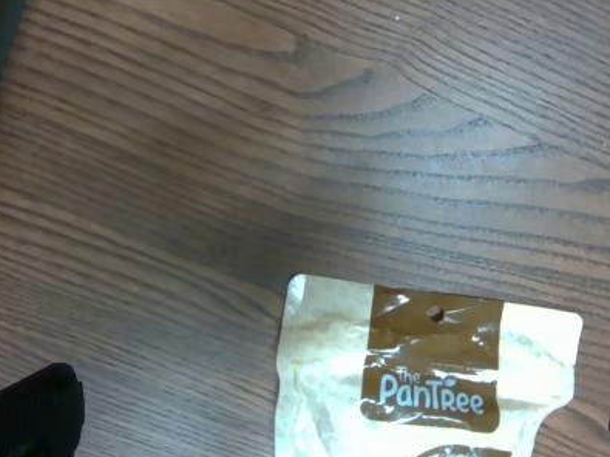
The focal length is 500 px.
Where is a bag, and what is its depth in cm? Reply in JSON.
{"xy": [428, 375], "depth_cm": 26.9}
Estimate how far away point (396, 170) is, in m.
0.252
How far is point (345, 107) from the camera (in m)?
0.246
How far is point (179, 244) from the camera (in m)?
0.253
